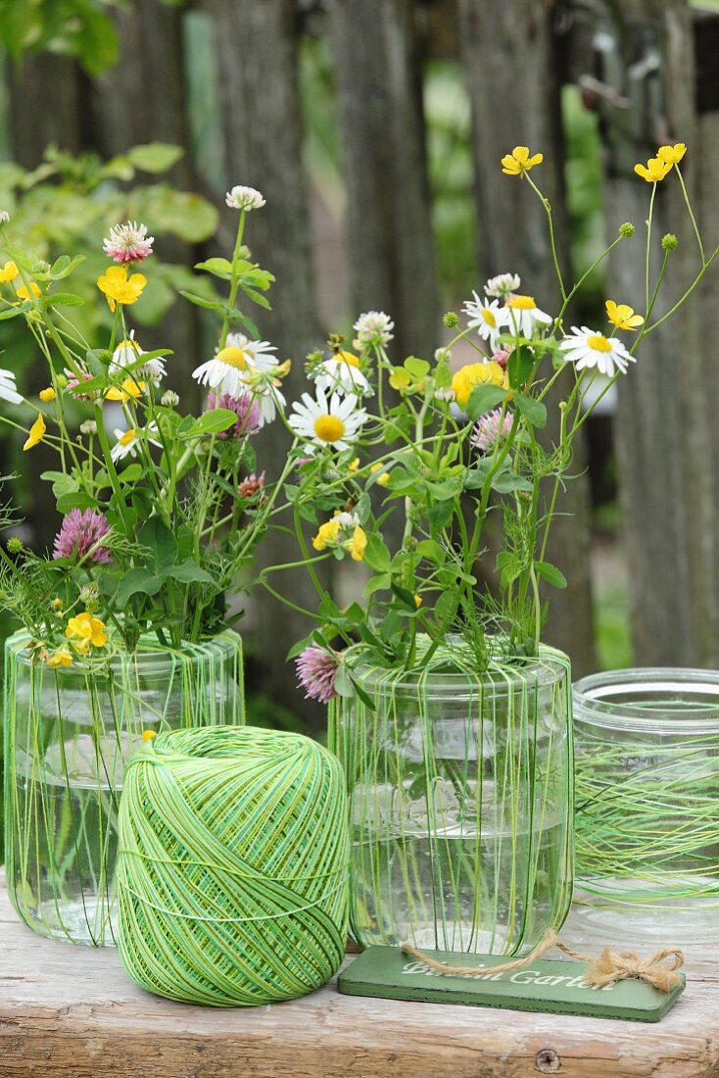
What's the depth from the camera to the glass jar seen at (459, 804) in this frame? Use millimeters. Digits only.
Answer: 793
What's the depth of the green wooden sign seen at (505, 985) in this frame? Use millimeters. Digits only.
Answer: 783
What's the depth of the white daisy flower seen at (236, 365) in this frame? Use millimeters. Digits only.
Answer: 812
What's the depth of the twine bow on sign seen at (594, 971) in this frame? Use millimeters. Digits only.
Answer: 788
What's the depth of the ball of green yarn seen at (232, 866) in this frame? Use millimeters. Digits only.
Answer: 752
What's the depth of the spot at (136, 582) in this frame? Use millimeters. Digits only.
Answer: 806
